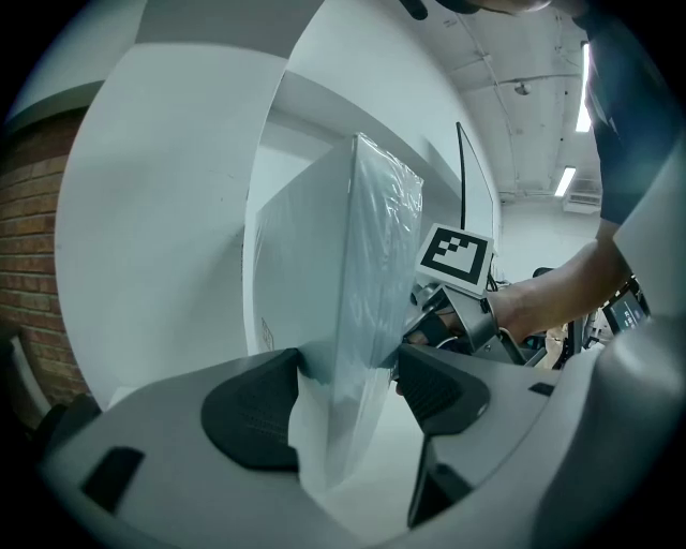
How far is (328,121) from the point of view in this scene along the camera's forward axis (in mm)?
427

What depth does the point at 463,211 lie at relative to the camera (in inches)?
21.79

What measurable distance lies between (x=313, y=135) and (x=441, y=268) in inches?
23.12

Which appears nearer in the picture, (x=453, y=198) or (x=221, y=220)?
(x=221, y=220)

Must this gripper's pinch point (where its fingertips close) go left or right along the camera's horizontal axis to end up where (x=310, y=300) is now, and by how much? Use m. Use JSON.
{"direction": "left", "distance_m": 0.024}

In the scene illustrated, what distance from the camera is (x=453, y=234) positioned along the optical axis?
141 mm

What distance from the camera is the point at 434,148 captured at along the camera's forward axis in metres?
0.629

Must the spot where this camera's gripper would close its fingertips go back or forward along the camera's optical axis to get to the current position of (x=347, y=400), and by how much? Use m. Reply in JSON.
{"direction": "back", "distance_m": 0.045}

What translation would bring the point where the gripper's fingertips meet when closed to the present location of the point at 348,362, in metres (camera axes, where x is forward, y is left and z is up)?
(-0.048, 0.007, 0.015)

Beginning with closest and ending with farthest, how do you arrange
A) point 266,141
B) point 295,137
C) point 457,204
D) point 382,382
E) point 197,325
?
point 382,382, point 197,325, point 266,141, point 295,137, point 457,204

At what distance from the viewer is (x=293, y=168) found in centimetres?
43.3

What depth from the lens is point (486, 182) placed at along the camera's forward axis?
3.054 ft

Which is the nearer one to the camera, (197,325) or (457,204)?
(197,325)

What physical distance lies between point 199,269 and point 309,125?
1.800ft

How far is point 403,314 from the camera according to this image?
7.5 centimetres

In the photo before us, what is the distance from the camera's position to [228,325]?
0.789 ft

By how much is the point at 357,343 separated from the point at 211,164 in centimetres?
32.4

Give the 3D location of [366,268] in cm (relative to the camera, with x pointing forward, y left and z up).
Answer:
(6.0, -0.8, 0.1)

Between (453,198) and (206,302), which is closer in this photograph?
(206,302)

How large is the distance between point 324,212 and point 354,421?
0.109 meters

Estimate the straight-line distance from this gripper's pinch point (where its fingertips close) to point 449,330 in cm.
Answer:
8.5

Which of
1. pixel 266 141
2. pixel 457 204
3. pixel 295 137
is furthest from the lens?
pixel 457 204

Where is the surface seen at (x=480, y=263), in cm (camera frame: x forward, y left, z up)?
(11.9, -12.1, 0.7)

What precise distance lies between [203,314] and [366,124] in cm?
67.9

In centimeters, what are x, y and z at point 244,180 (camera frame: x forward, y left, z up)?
(22.4, 16.8, 15.3)

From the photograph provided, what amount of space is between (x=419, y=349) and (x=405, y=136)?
0.717 meters

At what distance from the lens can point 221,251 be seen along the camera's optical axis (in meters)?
0.222
